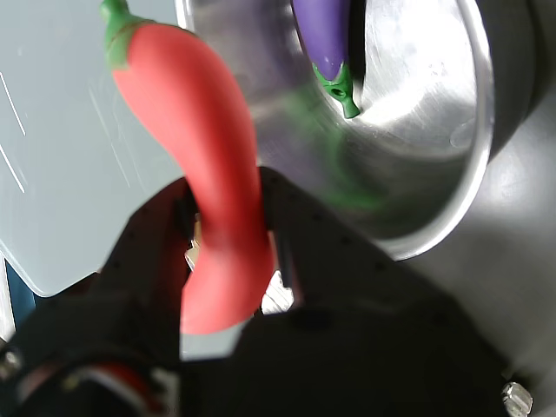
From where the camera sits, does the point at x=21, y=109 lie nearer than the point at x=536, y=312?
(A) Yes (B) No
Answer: B
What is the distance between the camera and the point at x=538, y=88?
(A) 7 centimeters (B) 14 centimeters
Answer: B
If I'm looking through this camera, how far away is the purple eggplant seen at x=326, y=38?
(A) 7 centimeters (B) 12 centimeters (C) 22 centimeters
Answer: C
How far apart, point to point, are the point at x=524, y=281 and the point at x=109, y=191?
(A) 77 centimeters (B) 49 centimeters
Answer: B
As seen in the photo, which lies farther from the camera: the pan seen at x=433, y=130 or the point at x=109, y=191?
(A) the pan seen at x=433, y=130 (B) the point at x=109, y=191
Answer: B
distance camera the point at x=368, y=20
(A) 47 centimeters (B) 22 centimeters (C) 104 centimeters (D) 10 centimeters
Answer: B
